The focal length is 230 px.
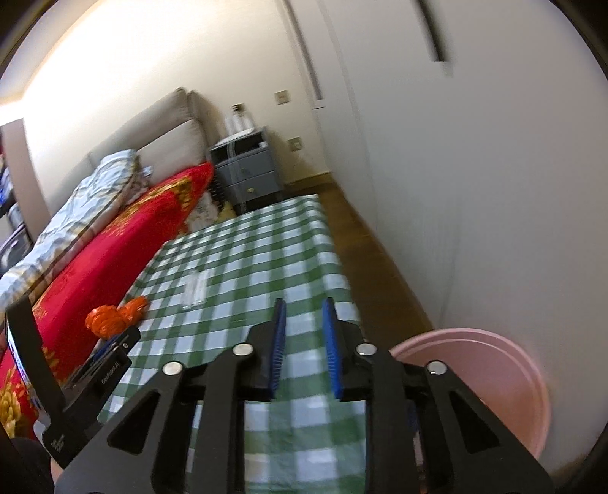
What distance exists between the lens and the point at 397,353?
0.24 meters

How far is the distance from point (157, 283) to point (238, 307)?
0.28 m

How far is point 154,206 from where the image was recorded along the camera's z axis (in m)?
0.69

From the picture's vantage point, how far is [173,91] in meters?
0.98

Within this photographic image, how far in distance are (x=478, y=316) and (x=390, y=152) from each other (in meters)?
0.39

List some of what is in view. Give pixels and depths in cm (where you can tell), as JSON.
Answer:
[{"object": "pink bin", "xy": [505, 380]}, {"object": "orange bag", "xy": [110, 317], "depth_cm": 30.3}, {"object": "white wardrobe", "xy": [475, 190], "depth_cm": 23.4}, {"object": "clear wrapper", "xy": [196, 291]}, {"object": "bench", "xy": [243, 243], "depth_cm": 49.6}]

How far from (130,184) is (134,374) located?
110.5cm

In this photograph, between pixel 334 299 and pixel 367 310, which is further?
pixel 367 310

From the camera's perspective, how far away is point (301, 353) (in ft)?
0.80

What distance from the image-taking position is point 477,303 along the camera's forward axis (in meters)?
0.28

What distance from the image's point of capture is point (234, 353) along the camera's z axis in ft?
0.25

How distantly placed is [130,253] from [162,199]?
327mm

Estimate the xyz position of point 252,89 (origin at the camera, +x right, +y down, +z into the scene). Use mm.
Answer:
(-336, -1045, 1235)

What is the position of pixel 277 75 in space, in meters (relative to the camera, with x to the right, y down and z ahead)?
(-0.177, -1.131, 1.203)

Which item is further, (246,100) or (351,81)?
(246,100)

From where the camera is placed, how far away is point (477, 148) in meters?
0.20

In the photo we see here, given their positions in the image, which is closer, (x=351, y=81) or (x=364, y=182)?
(x=351, y=81)

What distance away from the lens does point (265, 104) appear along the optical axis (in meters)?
1.30
